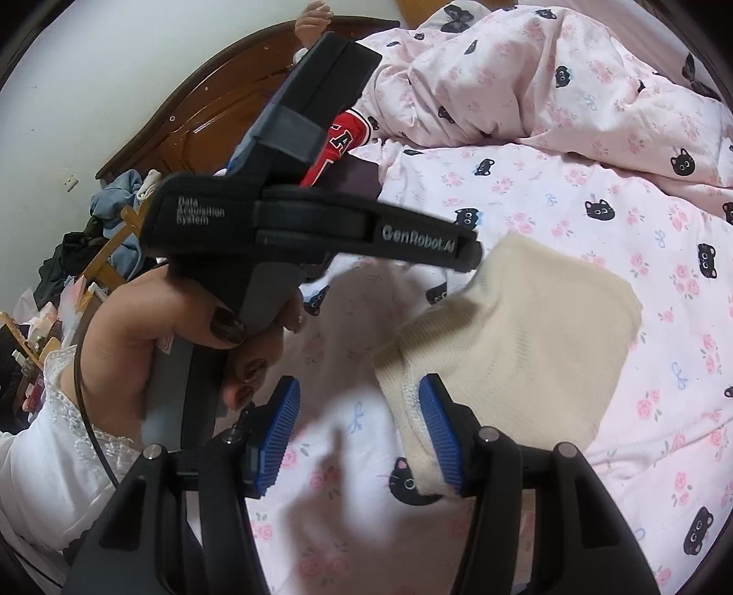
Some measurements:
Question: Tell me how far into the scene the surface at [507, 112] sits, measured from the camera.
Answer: 26.7 centimeters

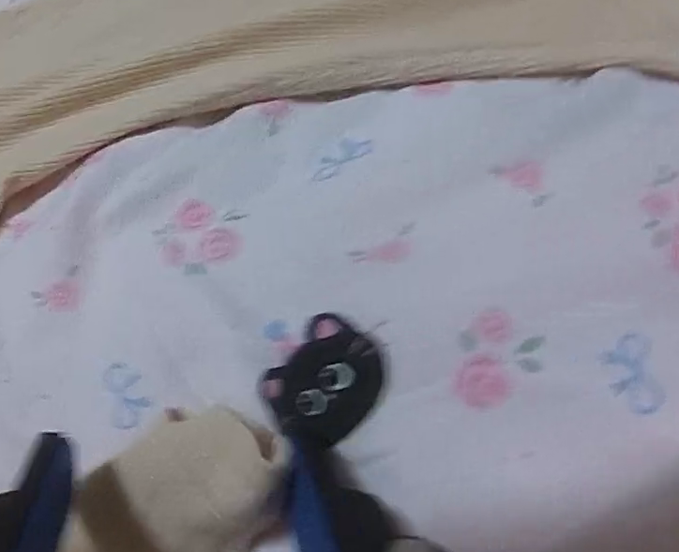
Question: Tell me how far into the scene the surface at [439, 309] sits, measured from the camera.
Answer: 13.5 centimeters

